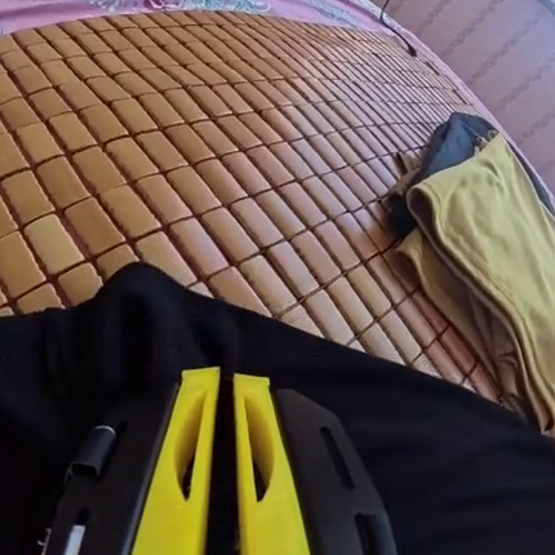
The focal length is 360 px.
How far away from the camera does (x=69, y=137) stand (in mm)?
227

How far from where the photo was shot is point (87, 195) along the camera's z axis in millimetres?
210

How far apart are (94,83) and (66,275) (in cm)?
19.0

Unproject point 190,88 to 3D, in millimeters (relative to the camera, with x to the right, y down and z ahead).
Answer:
(-72, -174, 308)

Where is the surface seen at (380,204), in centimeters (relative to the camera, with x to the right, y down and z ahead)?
(9.6, -7.0, 33.9)

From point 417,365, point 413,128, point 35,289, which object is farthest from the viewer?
point 413,128

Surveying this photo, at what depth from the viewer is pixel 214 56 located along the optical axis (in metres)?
0.357

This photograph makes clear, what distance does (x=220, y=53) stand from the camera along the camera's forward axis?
0.364 meters

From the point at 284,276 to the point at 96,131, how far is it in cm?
17.3

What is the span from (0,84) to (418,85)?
621 millimetres

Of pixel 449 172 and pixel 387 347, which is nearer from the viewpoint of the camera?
pixel 387 347

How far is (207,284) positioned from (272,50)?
1.149 ft

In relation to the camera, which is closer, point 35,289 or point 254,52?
point 35,289

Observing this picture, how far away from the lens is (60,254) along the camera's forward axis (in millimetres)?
184

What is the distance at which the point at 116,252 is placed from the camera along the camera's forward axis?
7.87 inches

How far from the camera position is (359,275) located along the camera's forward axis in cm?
27.9

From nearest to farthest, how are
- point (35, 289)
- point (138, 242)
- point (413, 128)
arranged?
point (35, 289)
point (138, 242)
point (413, 128)

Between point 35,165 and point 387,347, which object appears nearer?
point 35,165

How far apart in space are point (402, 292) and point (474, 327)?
0.080 metres

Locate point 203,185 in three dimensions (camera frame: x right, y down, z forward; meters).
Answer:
(-0.050, -0.066, 0.254)

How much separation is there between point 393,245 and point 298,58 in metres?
0.284

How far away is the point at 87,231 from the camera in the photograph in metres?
0.198

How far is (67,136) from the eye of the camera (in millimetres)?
227
